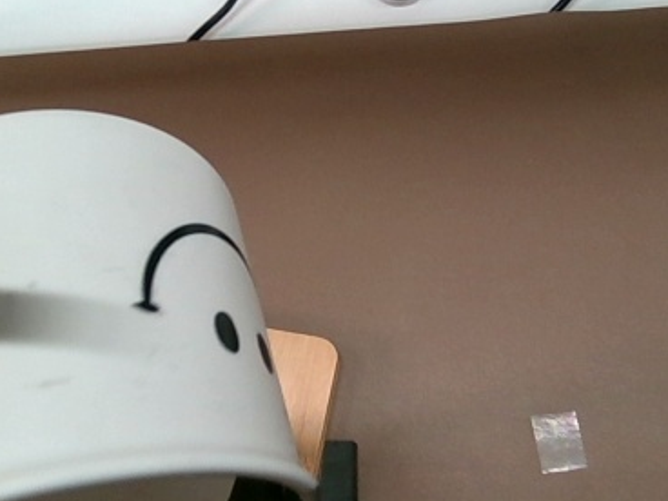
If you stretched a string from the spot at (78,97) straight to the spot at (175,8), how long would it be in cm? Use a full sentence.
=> As the crow flies, the spot at (78,97) to the spot at (175,8) is 10.0 cm.
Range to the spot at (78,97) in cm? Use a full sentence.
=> The camera is separated from the spot at (78,97) by 50.7 cm.
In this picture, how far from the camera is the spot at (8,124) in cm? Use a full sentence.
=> The spot at (8,124) is at a depth of 14.5 cm.
